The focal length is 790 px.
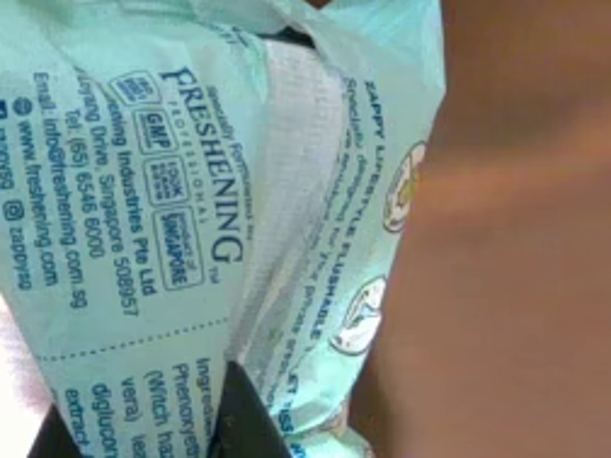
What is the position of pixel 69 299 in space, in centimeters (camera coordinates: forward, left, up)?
(7.5, 2.3, -0.7)

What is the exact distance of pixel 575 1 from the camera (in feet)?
0.470

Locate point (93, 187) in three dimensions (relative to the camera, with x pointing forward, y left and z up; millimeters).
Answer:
(77, 21, 4)

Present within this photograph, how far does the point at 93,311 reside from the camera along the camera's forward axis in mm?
76

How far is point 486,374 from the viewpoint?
0.525ft

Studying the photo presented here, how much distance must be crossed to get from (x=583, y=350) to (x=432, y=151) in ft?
0.166

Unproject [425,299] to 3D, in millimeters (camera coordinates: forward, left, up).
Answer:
(152, -21, -12)

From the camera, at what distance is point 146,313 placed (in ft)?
0.253

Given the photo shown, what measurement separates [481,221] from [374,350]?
0.099 feet

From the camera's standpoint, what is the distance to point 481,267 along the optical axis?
15.3cm

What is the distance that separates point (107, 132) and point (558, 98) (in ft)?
0.313

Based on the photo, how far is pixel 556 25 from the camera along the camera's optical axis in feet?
0.471

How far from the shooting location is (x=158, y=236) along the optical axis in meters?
0.078

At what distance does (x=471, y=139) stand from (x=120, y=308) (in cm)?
8.6

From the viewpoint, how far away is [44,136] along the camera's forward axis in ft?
0.249

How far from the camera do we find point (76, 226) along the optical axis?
76 millimetres

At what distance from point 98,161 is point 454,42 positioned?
8.1 cm
